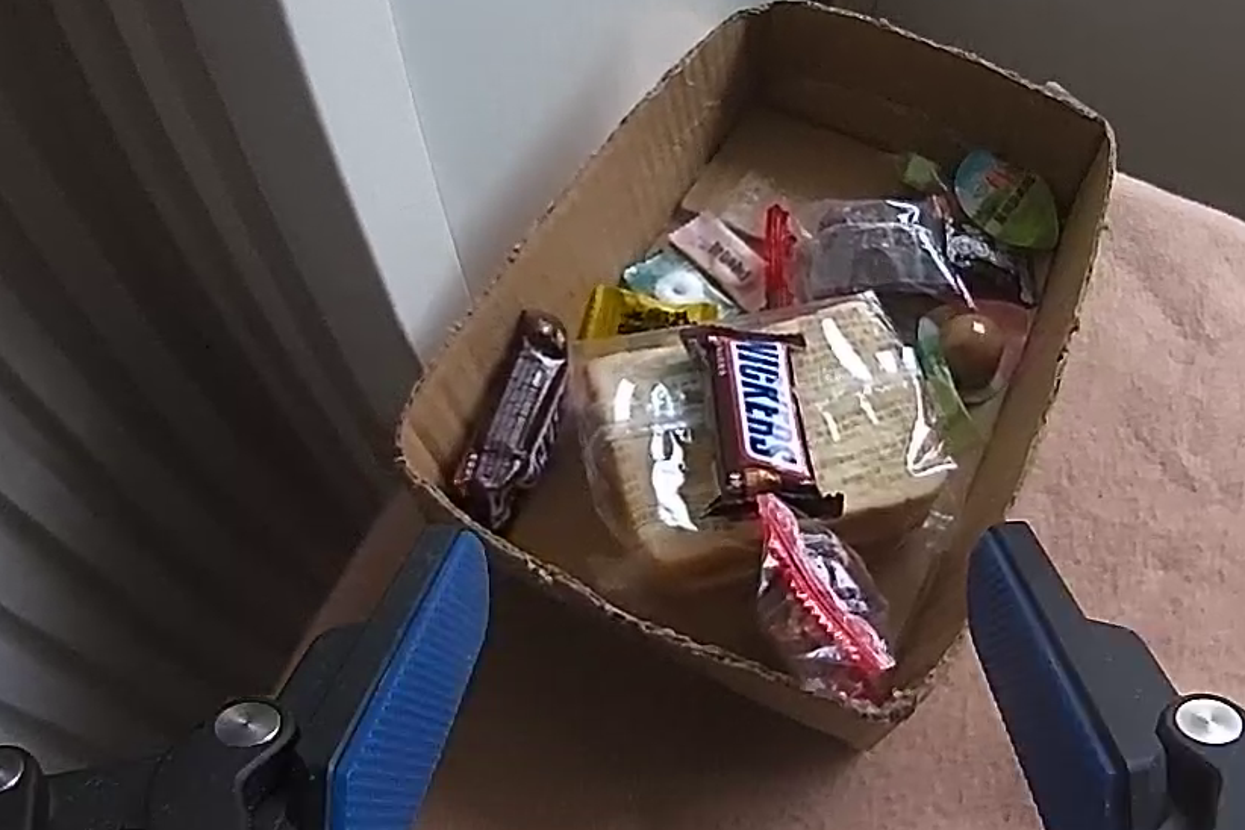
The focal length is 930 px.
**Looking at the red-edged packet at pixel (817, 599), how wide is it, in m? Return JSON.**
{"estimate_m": 0.030}

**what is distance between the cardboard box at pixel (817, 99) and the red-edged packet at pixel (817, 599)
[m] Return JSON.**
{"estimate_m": 0.254}

